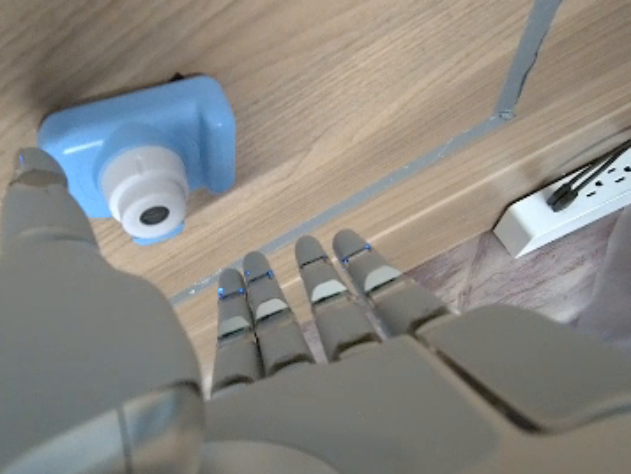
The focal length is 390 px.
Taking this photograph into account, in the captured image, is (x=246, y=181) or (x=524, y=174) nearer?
(x=246, y=181)

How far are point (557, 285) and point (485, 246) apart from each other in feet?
0.281

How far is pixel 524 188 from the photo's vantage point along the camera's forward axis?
1.678 feet

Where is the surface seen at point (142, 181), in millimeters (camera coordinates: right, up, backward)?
(-67, 20, -143)

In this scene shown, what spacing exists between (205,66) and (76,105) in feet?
0.188

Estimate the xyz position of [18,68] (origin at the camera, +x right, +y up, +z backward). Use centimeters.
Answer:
(-10.8, 5.8, -12.7)

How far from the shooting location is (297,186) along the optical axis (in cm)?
28.3

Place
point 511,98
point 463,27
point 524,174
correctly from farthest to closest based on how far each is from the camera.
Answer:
point 524,174
point 511,98
point 463,27

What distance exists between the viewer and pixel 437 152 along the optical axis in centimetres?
34.4

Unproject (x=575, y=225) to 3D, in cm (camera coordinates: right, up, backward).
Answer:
(29.8, 0.9, -56.0)

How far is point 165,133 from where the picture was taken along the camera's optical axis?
0.154m

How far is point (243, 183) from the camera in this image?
24.8 centimetres

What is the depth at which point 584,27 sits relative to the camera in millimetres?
300

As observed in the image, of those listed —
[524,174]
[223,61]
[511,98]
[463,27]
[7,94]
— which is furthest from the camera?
[524,174]

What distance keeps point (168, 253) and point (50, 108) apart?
0.138 m

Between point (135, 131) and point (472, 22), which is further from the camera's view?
point (472, 22)

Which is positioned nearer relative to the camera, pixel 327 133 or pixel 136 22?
pixel 136 22

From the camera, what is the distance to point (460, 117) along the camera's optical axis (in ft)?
1.040

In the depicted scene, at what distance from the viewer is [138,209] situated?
14.5cm

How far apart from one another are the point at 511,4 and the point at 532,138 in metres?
0.187

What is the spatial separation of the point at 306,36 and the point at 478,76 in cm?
14.1

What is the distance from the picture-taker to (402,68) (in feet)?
0.787

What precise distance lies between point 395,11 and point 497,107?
0.509 feet
